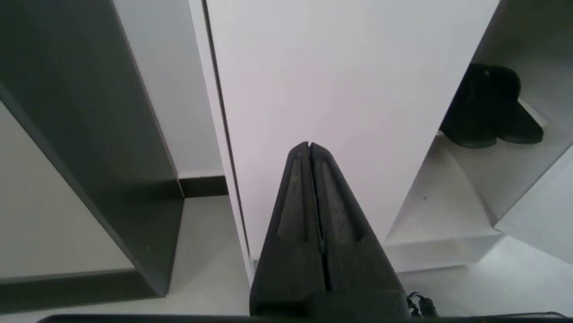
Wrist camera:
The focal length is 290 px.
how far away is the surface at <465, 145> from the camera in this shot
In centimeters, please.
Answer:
39.5 centimetres
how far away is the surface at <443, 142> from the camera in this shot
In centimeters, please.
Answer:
67.9 centimetres
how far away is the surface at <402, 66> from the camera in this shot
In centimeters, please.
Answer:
26.6 centimetres
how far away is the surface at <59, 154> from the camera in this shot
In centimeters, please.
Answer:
30.1 centimetres
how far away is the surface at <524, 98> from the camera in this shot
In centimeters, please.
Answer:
46.0 centimetres
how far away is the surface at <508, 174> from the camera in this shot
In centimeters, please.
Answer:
49.4 centimetres
